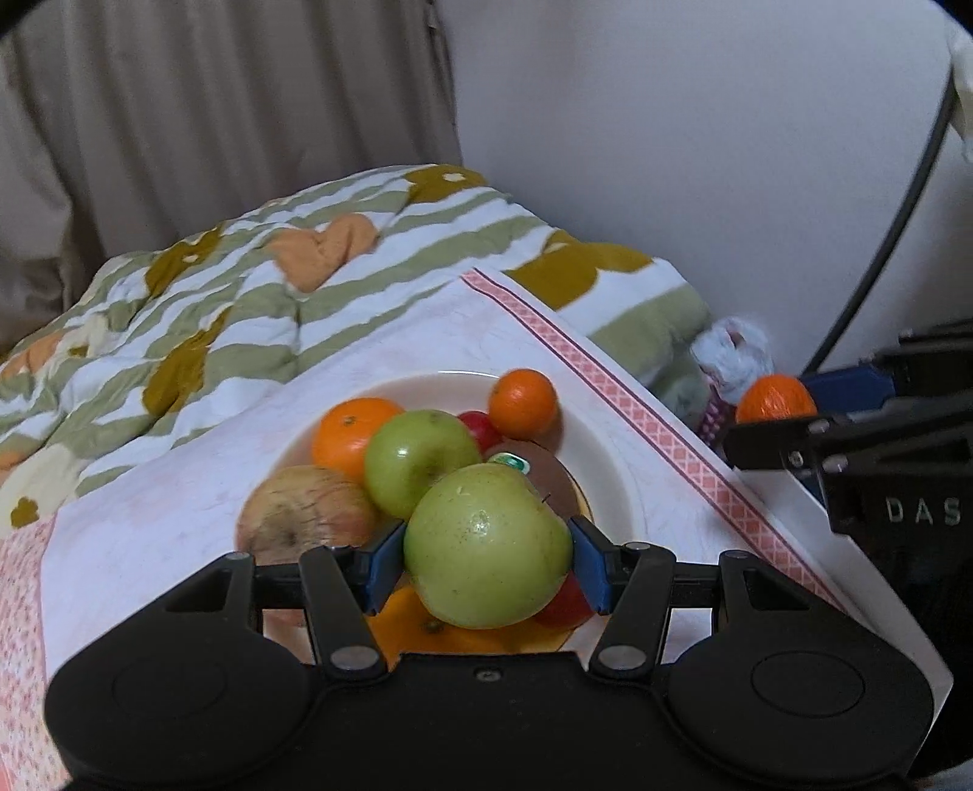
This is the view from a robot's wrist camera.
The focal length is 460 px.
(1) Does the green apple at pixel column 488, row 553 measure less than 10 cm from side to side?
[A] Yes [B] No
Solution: [A]
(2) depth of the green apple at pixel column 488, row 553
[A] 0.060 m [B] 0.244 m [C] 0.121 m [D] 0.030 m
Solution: [C]
